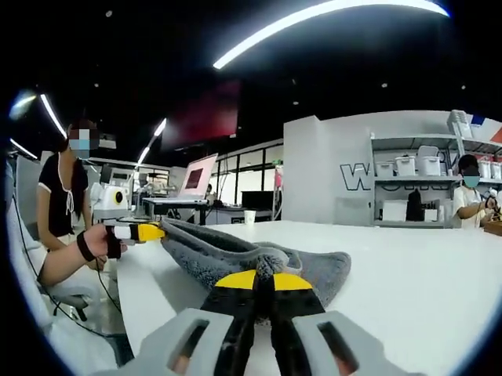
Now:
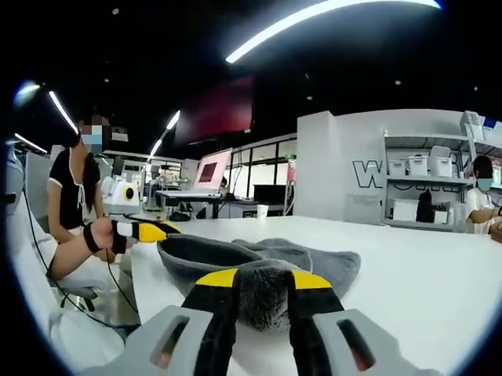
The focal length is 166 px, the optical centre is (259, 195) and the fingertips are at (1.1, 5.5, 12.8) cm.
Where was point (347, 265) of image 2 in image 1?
[338, 266]
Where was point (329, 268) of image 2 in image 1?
[318, 270]
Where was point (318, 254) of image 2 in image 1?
[307, 256]
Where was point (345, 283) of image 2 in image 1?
[335, 284]
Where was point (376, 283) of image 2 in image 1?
[369, 282]
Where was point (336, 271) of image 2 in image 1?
[326, 273]
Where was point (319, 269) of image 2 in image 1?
[308, 272]
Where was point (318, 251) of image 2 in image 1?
[307, 254]
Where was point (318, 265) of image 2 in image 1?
[307, 267]
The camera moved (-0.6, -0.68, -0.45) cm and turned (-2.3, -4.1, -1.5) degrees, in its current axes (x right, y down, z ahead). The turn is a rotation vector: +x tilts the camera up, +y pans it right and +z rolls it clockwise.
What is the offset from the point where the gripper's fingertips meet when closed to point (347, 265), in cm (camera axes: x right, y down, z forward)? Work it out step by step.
Match in image 1: (338, 266)
Lens distortion: too large to triangulate
Depth ≈ 25.4 cm
Right of the camera ≈ 16.1 cm
Down from the camera ≈ 12.7 cm
From the fingertips = (right, down, depth) - fingertips = (16.1, 12.7, 25.4) - (1.1, 5.5, 12.8) = (15.0, 7.2, 12.6) cm
Would closing now pinch that exact spot? no
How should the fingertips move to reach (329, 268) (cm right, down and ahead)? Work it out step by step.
Match in image 1: (318, 270)
Lens distortion: too large to triangulate
Depth ≈ 25.6 cm
Right of the camera ≈ 12.2 cm
Down from the camera ≈ 12.9 cm
From the fingertips = (right, down, depth) - fingertips = (12.2, 12.9, 25.6) - (1.1, 5.5, 12.8) = (11.1, 7.4, 12.8) cm
Would closing now pinch that exact spot? no
